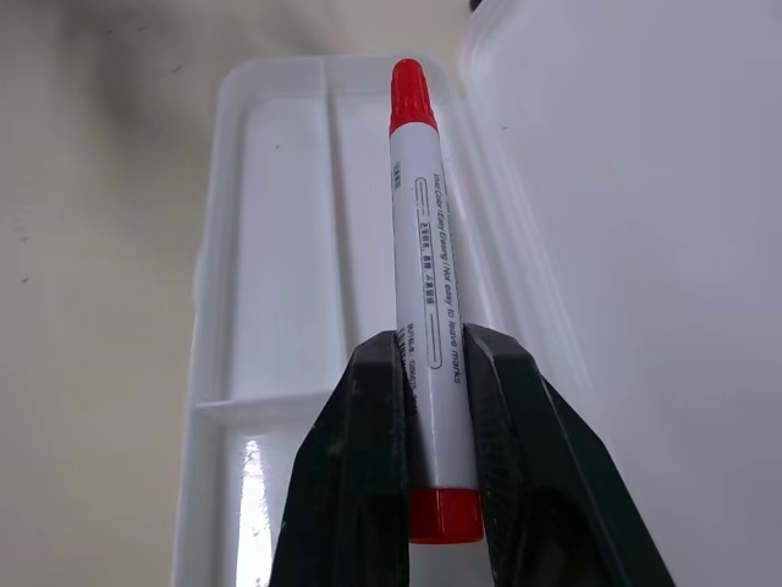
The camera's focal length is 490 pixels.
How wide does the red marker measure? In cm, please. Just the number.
1.2
